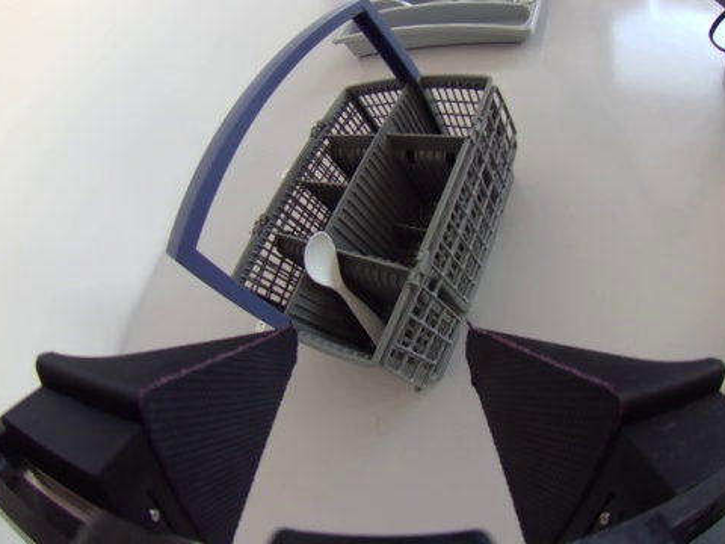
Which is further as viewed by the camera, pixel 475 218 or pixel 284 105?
pixel 284 105

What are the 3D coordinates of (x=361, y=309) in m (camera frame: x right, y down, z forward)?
(-0.001, 0.027, 0.249)

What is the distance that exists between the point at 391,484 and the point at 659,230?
0.312m

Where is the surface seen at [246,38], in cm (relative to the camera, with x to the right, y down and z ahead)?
(-27.3, -52.3, 61.7)

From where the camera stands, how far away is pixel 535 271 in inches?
10.23

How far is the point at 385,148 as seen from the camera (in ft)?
0.829

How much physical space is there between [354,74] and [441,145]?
0.401m

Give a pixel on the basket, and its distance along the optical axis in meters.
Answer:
(410, 180), 0.282 meters

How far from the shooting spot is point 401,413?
0.271 meters

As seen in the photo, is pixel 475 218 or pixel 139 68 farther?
pixel 139 68

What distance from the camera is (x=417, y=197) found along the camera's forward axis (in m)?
0.296

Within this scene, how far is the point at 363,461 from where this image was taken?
268 mm

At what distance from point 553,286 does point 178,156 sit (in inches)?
26.89

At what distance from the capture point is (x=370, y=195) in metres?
0.251

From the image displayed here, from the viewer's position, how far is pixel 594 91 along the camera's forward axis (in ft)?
0.936

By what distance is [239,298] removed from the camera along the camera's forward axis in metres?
0.176

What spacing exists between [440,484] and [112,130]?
2.349 ft

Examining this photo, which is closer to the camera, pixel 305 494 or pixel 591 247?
pixel 591 247
